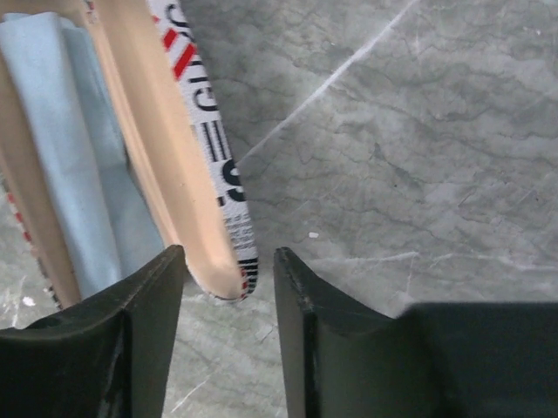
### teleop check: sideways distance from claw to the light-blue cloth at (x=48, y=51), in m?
0.078 metres left

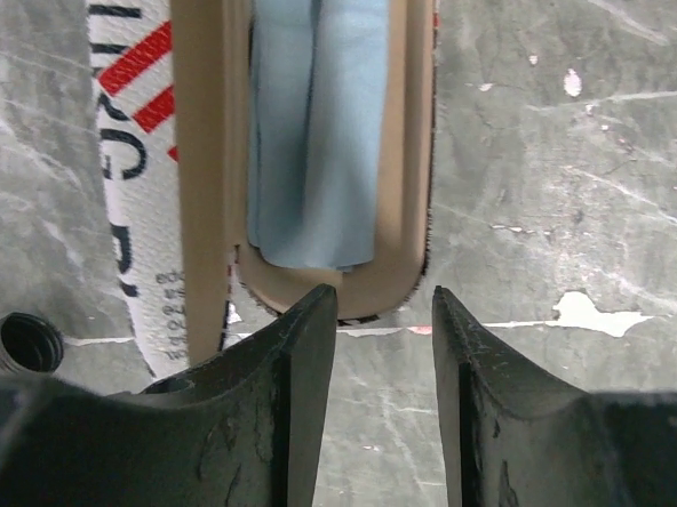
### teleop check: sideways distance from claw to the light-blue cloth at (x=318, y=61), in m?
0.020 metres left

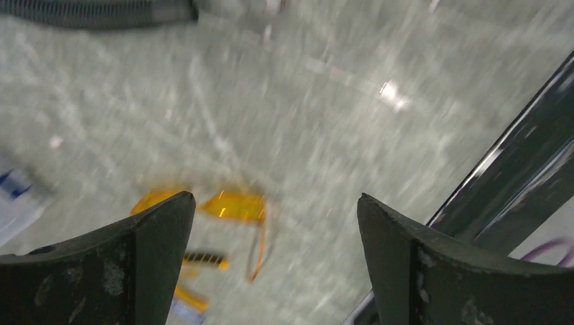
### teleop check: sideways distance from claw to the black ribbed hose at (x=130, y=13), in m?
0.122 metres left

